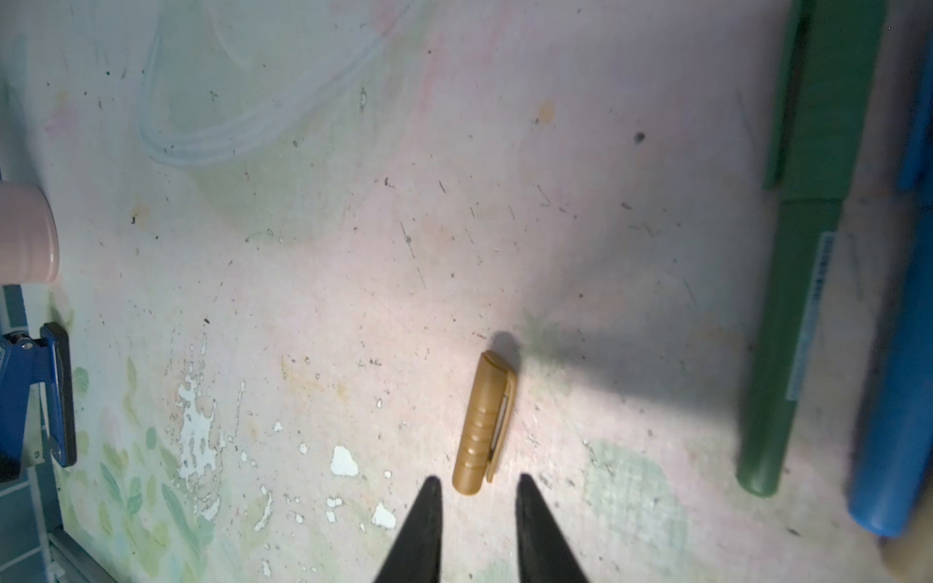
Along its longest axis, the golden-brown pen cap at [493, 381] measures 57 mm.
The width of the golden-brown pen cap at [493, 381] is 18 mm.
